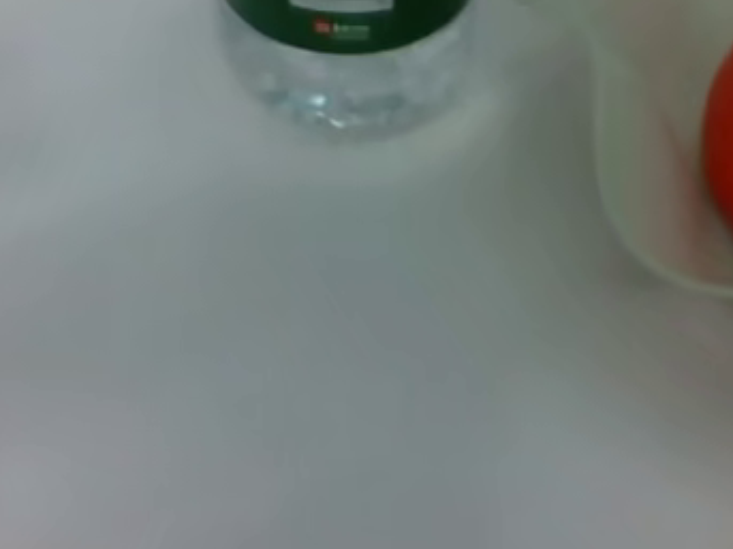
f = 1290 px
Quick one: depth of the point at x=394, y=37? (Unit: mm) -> Around 270 millimeters.
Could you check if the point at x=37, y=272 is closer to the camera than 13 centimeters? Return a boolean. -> False
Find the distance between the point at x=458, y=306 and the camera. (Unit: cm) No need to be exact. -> Around 27 centimeters.
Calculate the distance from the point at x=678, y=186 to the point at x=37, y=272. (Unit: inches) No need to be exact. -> Around 5 inches.
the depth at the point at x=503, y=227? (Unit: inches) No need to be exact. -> Around 11 inches.
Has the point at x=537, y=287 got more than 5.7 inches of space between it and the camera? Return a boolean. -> True
